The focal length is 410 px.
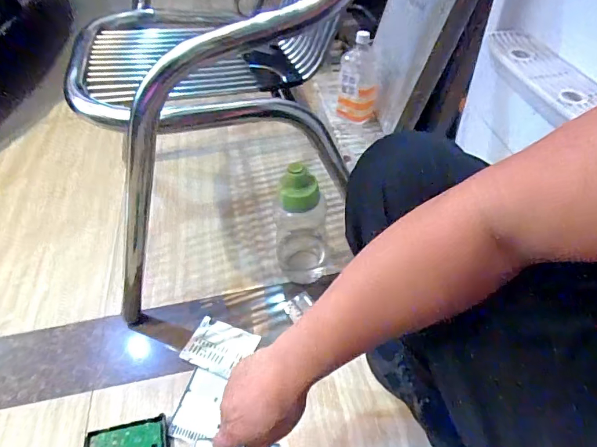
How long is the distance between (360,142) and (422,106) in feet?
0.565

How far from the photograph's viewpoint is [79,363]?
2.584 feet

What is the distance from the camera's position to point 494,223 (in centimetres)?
28.9

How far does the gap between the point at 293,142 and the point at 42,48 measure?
3.061ft

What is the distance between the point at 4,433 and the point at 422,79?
3.578ft

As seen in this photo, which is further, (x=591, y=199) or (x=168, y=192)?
(x=168, y=192)

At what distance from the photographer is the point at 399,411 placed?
0.687m

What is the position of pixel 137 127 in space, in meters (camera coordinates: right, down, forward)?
(-0.233, -0.139, 0.596)

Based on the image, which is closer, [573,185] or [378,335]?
[573,185]

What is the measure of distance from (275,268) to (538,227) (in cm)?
66.9

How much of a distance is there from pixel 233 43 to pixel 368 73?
0.581 m

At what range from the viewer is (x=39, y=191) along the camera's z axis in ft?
3.892

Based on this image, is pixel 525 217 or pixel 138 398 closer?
pixel 525 217

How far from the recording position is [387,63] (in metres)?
1.030

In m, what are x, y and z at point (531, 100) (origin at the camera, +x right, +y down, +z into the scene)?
(0.277, -0.146, 0.490)

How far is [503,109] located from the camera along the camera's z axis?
0.537 m

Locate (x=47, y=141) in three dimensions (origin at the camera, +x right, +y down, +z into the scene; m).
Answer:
(-0.758, -0.247, 1.250)

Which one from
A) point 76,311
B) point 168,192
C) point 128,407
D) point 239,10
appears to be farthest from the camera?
point 239,10

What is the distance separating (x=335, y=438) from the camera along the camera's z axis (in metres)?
0.672

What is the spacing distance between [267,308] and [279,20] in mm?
547

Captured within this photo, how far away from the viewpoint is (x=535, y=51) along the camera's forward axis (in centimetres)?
52.7

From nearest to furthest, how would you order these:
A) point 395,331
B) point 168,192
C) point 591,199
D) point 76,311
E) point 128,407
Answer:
point 591,199 < point 395,331 < point 128,407 < point 76,311 < point 168,192

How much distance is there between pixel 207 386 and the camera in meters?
0.739
